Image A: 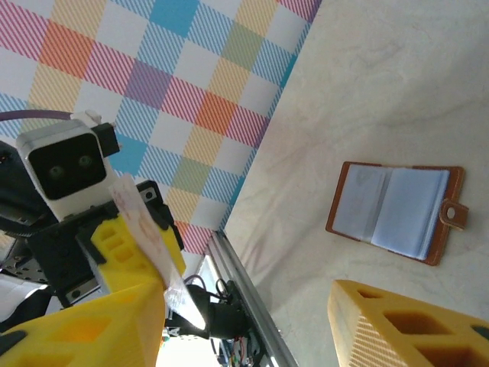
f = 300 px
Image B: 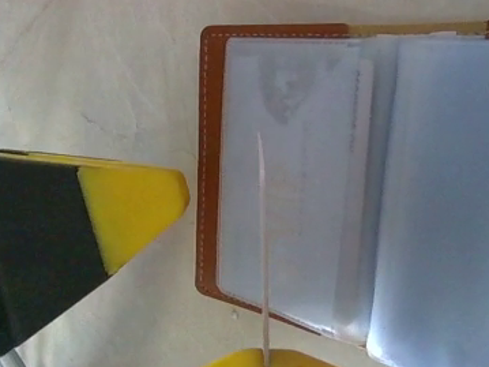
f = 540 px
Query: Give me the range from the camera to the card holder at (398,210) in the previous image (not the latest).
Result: 342 mm
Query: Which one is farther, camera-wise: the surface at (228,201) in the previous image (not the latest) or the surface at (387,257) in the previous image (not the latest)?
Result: The surface at (228,201) in the previous image (not the latest)
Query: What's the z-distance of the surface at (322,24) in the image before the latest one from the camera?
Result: 656 mm
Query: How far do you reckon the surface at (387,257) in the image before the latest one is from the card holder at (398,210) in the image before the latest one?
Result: 57 mm
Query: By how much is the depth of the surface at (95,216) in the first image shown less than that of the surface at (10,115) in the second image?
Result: 172 mm
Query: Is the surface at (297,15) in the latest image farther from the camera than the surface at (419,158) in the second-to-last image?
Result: No
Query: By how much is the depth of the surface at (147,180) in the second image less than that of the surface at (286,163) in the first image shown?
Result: 439 mm
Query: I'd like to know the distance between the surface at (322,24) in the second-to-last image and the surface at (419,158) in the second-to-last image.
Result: 445 mm
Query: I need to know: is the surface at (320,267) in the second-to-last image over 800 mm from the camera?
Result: No
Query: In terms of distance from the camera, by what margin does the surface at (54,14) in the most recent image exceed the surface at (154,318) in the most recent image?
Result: 50 mm
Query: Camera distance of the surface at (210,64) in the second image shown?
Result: 198 mm
